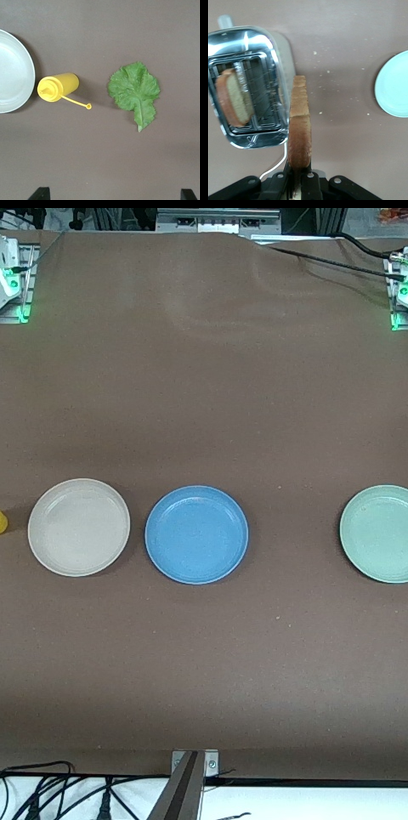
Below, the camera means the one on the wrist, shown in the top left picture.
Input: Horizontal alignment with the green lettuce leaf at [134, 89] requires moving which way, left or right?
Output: Right.
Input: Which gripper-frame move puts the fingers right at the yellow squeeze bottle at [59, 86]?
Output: Left by 4.8 in, up by 3.1 in, forward by 10.1 in.
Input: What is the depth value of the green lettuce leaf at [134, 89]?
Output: 20.9 in.
